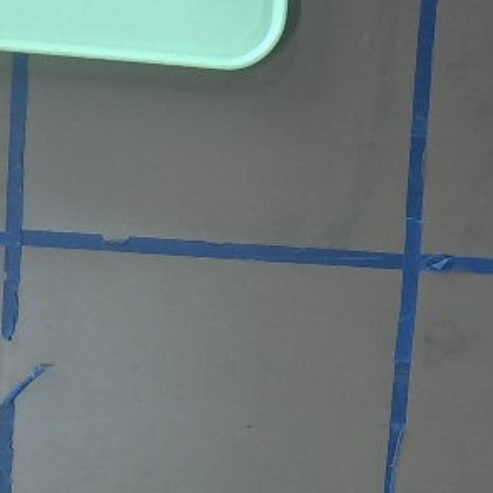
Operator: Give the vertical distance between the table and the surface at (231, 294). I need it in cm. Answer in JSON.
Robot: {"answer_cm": 0.0}
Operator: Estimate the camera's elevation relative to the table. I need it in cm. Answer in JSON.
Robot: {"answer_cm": 47.7}
